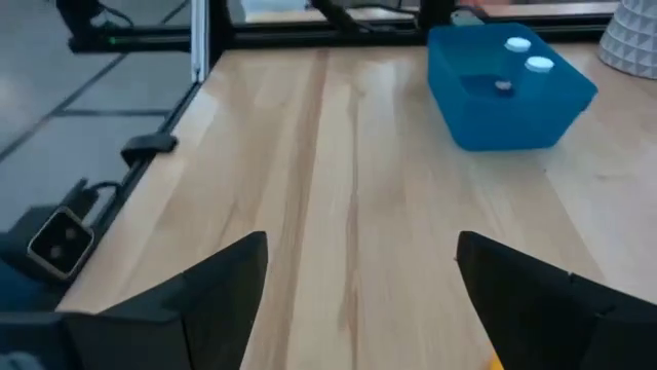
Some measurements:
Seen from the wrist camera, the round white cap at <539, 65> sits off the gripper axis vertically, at 5.3cm up.
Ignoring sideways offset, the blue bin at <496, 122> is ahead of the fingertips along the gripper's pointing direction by 23.1cm.
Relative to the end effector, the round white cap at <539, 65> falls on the right.
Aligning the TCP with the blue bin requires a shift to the right.
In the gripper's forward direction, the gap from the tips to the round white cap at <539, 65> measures 28.3cm.
